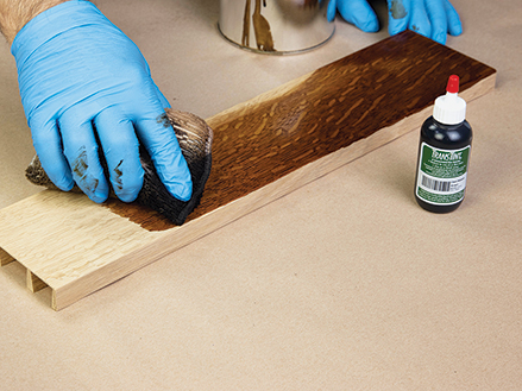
I need the width of the blue nitrile glove at (93,102). Measure in inches.
=> The blue nitrile glove at (93,102): about 3.5 inches.
What's the grasp width for the white bottle cap (inches)?
=> 0.8 inches wide.
What's the distance to the white bottle cap from the camera position (inches)?
=> I'd estimate 25.5 inches.
What's the 3D distance the white bottle cap at (450,105) to the long wood plank at (241,164) (inches)?
=> 6.2 inches
